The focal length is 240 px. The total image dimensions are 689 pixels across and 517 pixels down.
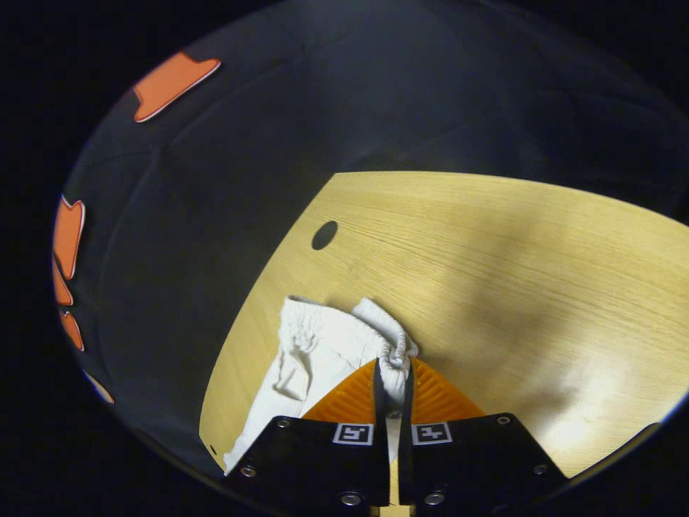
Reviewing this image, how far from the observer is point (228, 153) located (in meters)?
0.345

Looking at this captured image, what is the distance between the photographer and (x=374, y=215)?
314 millimetres

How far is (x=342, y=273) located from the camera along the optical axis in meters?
0.287

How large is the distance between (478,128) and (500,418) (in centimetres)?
61.0

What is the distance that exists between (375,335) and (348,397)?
8.1cm

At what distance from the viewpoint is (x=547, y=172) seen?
1.357ft

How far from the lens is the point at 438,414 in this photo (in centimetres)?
6.9

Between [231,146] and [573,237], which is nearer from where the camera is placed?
[573,237]

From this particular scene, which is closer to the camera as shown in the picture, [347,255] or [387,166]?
[347,255]

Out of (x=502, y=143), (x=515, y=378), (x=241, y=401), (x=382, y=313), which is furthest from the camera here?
(x=502, y=143)

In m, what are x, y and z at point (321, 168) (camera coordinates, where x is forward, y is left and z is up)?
(0.475, 0.057, 0.224)

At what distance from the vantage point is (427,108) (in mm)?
389

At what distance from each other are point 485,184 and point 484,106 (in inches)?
14.80

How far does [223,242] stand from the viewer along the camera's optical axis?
1.339 ft

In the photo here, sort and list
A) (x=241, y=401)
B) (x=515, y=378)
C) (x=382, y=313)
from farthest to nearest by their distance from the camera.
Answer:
(x=241, y=401), (x=382, y=313), (x=515, y=378)

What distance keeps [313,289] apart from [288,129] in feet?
1.167

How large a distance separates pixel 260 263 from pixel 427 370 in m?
0.428

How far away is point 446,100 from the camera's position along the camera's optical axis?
365 millimetres

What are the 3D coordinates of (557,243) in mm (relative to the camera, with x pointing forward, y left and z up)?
(125, -166, 16)

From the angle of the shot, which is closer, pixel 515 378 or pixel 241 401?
pixel 515 378

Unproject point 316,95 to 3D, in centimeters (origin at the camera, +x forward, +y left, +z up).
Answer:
(37.1, 8.3, 38.5)

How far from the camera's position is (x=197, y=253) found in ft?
1.246

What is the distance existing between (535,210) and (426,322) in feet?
0.505
